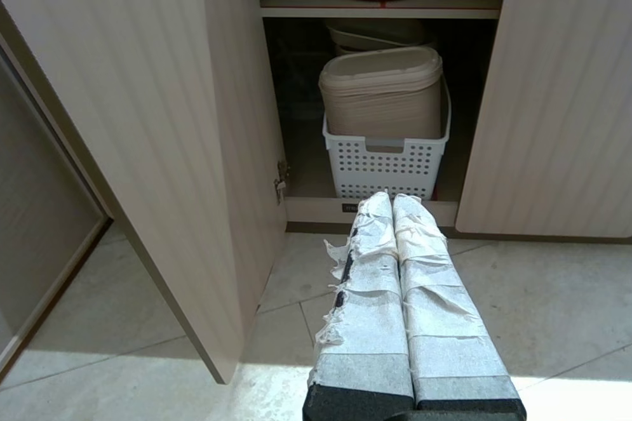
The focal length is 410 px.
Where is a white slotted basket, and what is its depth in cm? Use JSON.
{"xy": [377, 164], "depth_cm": 88.0}
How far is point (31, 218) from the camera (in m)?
0.832
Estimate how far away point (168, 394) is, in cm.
75.3
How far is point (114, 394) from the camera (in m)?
0.752
